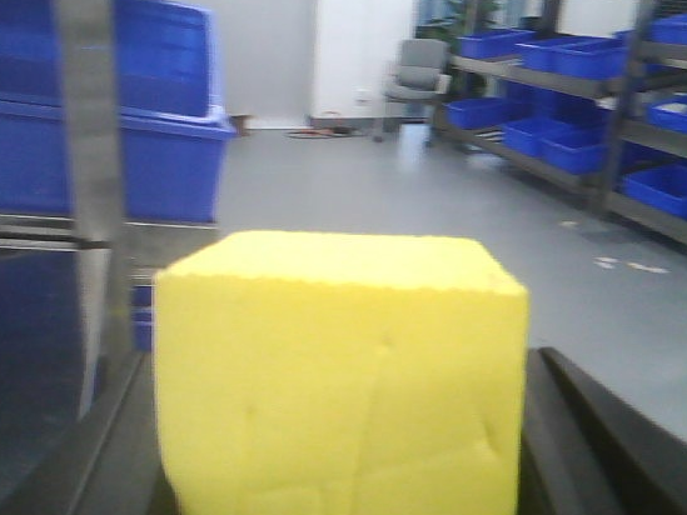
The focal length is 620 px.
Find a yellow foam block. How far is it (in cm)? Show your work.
Location: (339, 358)
Opposite edges: (155, 386), (524, 386)
Apparent size = 524 − 155 = 369 px
True size ≈ 4.8 cm
Depth = focal length × true size ÷ apparent size = 620 × 4.8 ÷ 369 = 8.1 cm
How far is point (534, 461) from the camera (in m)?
0.08
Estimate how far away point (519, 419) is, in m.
0.08
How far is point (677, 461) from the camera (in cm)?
7.5
